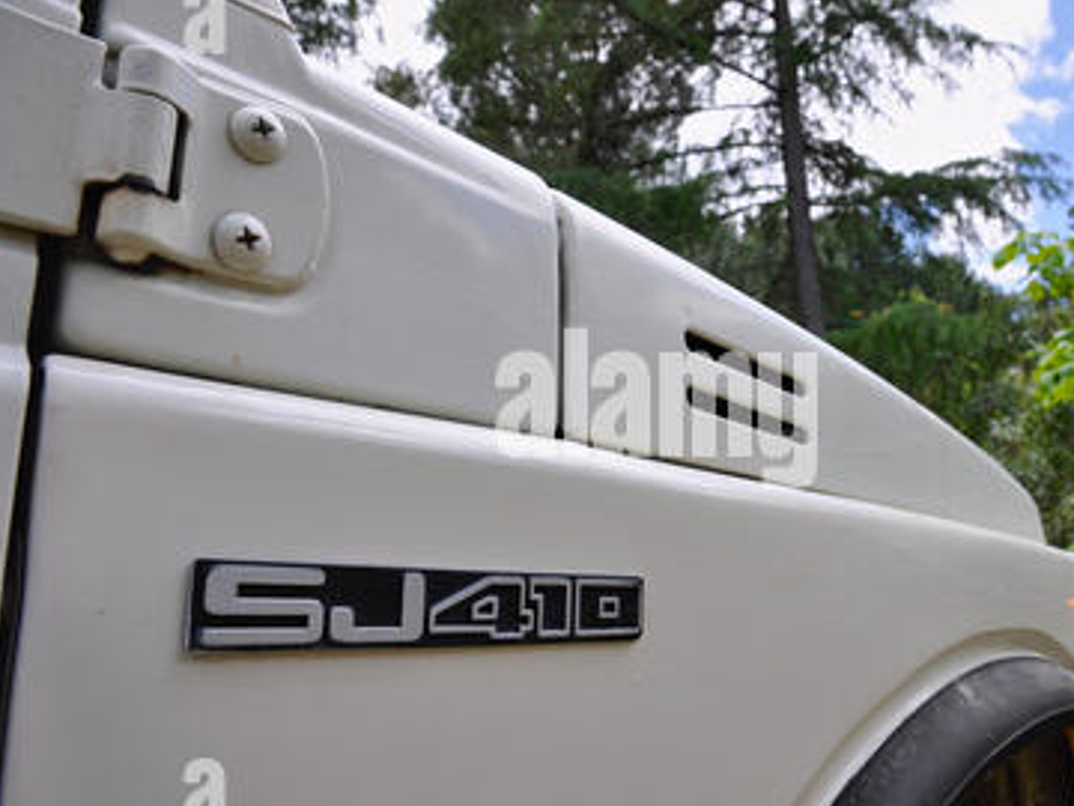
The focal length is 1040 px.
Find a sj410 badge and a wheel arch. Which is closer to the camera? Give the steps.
Sj410 badge: pixel (401, 607), depth ≈ 38.5 cm
Wheel arch: pixel (977, 762), depth ≈ 56.7 cm
Comparison: 38.5 < 56.7
Answer: sj410 badge
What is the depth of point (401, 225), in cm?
42.5
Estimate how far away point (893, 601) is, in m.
0.578
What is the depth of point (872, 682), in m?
0.558
